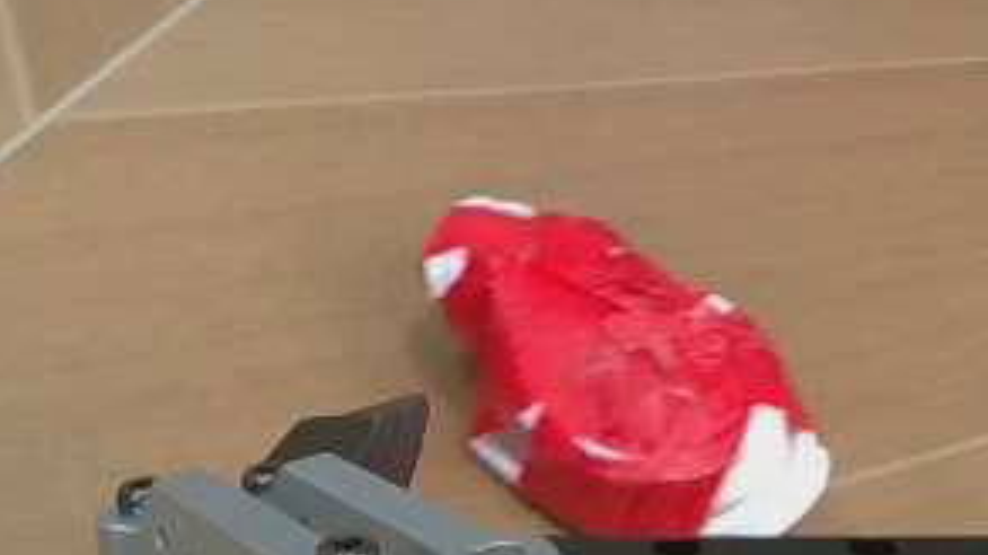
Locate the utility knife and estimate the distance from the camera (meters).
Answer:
No utility knife in view, so I can't say.
Give the pixel coordinates of a red-and-white packet.
Answer:
x=620, y=404
